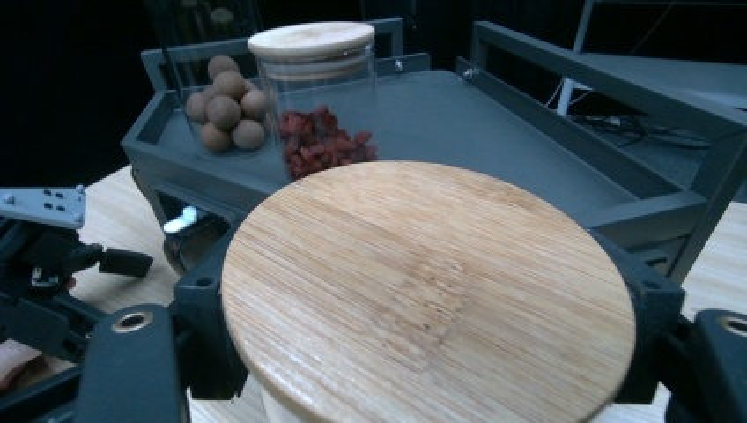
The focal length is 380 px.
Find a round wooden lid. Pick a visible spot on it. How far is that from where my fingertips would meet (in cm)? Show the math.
Where the fingertips would meet: pixel (403, 233), depth: about 11.2 cm
Round wooden lid: pixel (314, 39), depth: about 18.9 cm
Ahead = object depth - fingertip depth = 18.9 - 11.2 = 7.7 cm
Right of the fingertips: about -3.8 cm
Down from the fingertips: about -9.2 cm
Distance = sqrt(ahead^2 + right^2 + down^2) = sqrt(7.7^2 + (-3.8)^2 + (-9.2)^2) = 12.6 cm
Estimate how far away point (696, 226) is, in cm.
18.1
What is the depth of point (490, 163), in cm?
25.2
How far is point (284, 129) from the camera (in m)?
0.211
